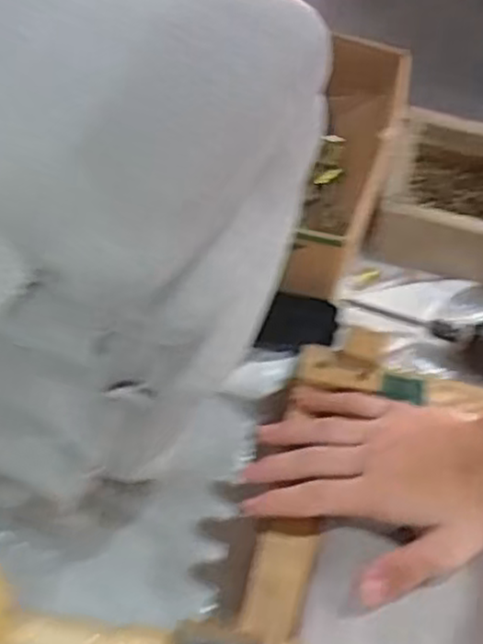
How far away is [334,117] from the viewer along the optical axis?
79.3 cm

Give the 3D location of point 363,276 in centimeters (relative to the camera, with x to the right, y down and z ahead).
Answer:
(12.3, -4.7, 70.2)

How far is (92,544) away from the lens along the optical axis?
54.2 cm

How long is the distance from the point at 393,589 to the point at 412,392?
16.1 centimetres

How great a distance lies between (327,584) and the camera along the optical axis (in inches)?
18.29

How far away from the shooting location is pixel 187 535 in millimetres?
560

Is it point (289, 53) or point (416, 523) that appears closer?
point (289, 53)

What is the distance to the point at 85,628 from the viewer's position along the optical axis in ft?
1.08

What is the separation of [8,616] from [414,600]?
0.842ft

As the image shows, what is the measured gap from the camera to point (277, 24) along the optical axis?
0.31m

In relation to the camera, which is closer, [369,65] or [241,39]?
[241,39]

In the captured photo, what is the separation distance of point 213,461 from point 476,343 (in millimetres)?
252

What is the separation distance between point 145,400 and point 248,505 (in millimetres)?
182

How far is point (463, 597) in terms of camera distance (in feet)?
1.52

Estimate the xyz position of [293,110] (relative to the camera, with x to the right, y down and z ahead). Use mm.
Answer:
(23, -94, 303)

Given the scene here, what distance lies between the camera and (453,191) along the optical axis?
74.7cm

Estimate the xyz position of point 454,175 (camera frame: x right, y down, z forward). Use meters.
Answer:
(0.232, -0.160, 0.751)

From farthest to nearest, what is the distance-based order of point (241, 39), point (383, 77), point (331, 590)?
point (383, 77)
point (331, 590)
point (241, 39)

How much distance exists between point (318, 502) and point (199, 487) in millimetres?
125

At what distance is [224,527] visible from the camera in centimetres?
55.9

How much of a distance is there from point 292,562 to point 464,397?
18.8 centimetres

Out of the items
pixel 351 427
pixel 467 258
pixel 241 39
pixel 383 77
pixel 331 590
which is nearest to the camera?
pixel 241 39

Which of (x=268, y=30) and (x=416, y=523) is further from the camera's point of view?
(x=416, y=523)
